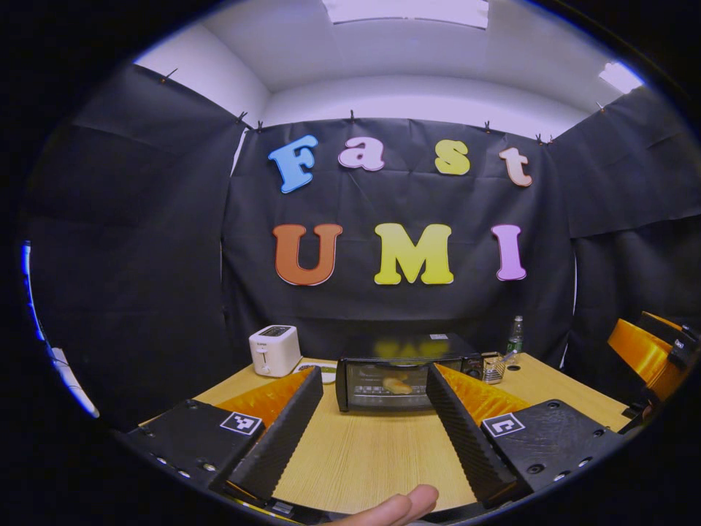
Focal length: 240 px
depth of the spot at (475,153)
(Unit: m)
About 0.969 meters from the camera.

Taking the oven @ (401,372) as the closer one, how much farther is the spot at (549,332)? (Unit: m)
The spot at (549,332) is farther by 0.293 meters.

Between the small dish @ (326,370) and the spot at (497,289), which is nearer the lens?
The small dish @ (326,370) is the nearer one.

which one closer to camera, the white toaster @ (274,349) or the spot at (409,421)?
The closer one is the spot at (409,421).

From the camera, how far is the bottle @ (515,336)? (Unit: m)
The bottle @ (515,336) sits about 0.595 meters away.

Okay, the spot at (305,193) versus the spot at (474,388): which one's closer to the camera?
The spot at (474,388) is in front.

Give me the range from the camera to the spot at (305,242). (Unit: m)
The depth is 0.966 meters.

